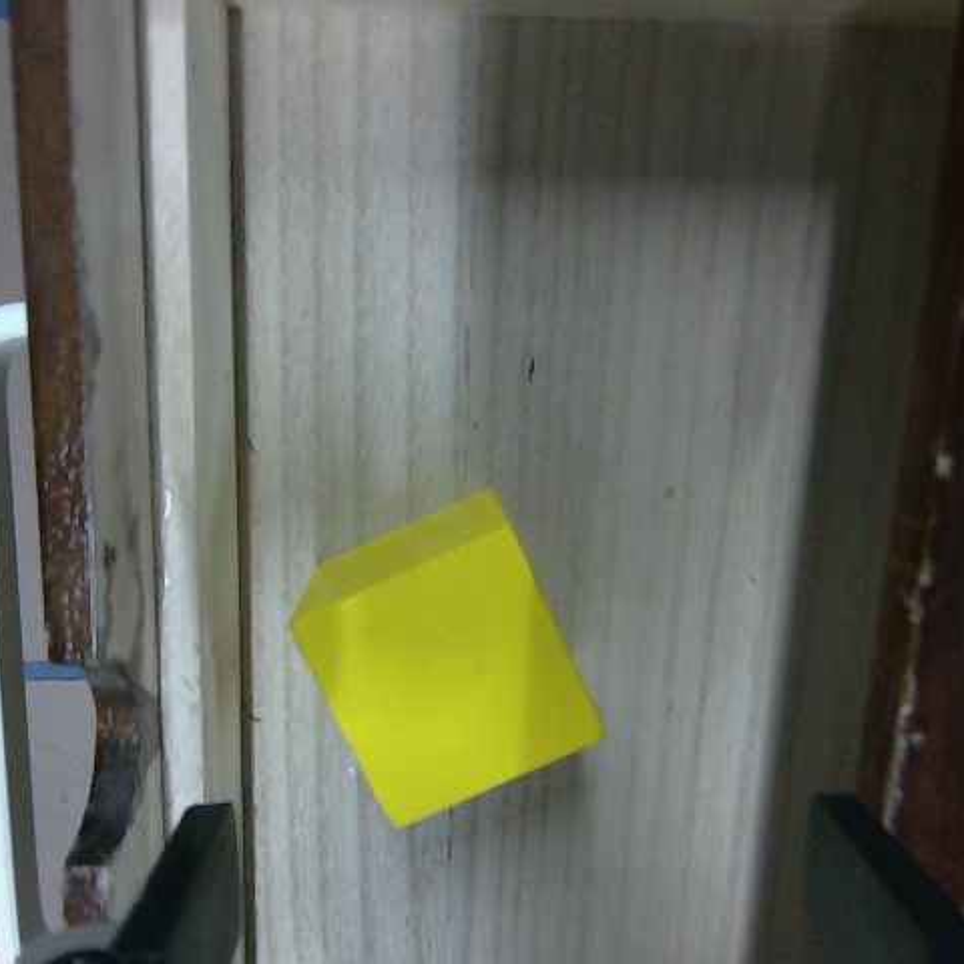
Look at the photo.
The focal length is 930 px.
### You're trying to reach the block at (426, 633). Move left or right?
Left

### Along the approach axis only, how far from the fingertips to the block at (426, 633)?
2.9 cm

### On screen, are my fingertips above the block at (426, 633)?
No

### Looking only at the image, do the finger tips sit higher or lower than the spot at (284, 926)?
Higher

